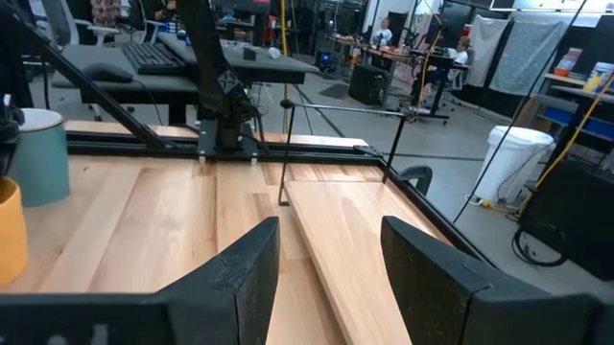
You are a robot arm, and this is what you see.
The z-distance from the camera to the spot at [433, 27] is three hundred ninety-one centimetres.
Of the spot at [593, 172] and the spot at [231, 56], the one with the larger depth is the spot at [593, 172].
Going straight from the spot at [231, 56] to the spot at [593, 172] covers two hundred thirteen centimetres.
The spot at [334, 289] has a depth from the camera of thirty-four centimetres.
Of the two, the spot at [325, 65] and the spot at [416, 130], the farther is the spot at [325, 65].
